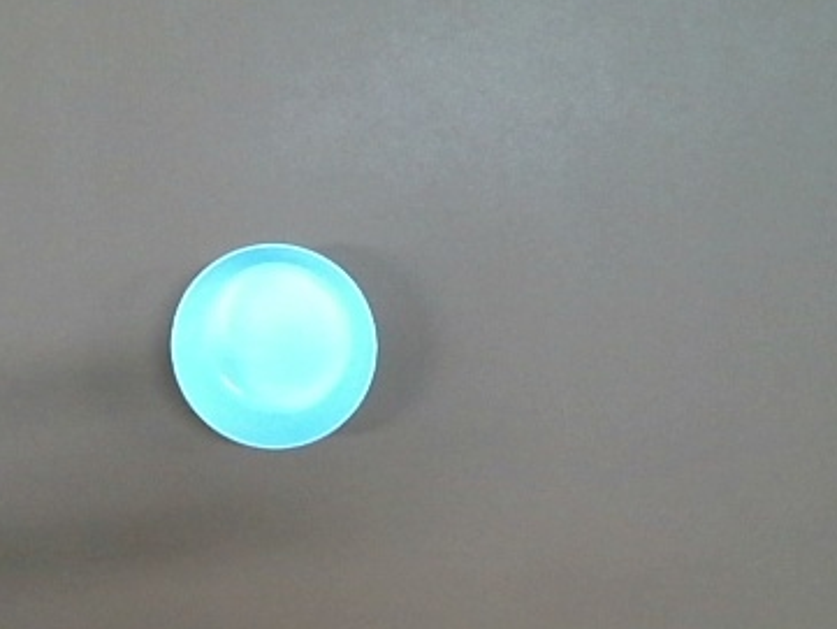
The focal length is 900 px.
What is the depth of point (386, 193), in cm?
54.4
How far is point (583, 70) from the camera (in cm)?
52.2
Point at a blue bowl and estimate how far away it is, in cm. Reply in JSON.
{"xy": [274, 342], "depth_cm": 56.9}
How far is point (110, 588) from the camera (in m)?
0.617
